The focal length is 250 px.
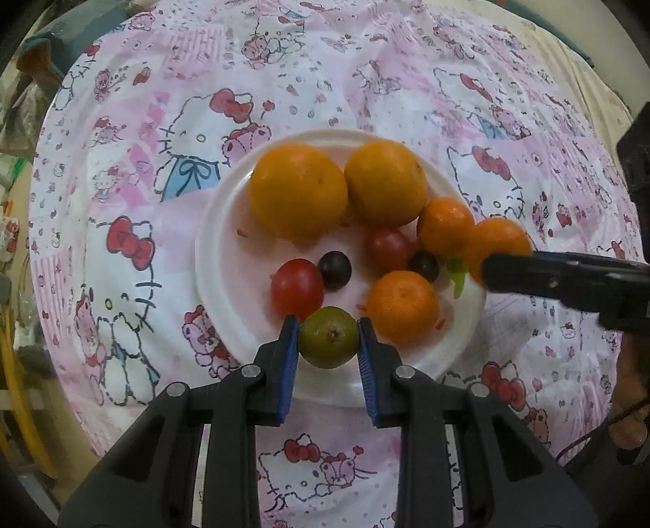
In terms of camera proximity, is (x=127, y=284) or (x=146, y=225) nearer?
(x=127, y=284)

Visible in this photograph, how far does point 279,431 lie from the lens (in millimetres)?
132

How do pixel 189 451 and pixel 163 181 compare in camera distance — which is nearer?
pixel 189 451

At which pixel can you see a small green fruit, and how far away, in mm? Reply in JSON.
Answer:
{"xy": [330, 341], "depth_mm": 100}

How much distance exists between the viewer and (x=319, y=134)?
179 mm

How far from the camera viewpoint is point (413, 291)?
13.7cm

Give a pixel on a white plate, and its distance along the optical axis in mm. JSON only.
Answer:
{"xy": [227, 226], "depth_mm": 155}

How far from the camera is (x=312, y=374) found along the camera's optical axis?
12.9cm

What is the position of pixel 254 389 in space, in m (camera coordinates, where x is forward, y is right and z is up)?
(0.072, -0.023, -0.041)

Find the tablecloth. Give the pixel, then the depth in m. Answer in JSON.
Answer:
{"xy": [161, 120], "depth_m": 0.181}

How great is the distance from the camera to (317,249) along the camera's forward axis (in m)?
0.174

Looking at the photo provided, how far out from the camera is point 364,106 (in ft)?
0.681

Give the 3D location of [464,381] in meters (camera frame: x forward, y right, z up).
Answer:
(0.154, 0.105, -0.089)

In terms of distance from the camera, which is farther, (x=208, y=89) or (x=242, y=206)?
(x=208, y=89)

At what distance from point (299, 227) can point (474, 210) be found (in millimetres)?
155

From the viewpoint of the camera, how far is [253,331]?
0.135 m

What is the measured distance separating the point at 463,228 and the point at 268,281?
13.3 centimetres

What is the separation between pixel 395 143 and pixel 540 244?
18.7 centimetres

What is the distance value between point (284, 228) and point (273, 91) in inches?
6.39

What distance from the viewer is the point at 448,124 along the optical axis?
212 mm

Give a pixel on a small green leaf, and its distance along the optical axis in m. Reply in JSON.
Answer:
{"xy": [457, 268], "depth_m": 0.167}
